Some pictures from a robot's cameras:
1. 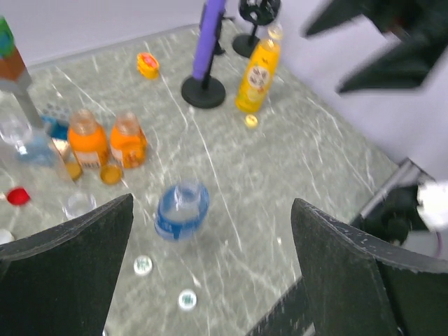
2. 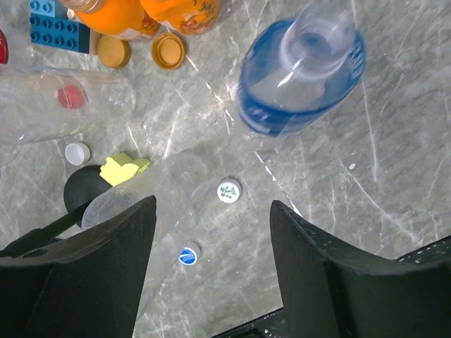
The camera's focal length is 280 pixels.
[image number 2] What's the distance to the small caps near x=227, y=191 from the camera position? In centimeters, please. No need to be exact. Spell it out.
Thirty-six centimetres
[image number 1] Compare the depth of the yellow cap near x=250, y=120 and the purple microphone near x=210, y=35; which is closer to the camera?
The purple microphone
